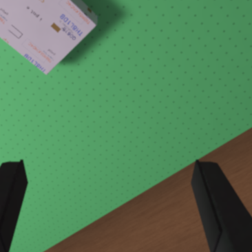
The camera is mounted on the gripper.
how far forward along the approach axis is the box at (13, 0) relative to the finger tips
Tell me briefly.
37.2 cm from the fingertips.
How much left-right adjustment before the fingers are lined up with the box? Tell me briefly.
For the box: 12.8 cm left.
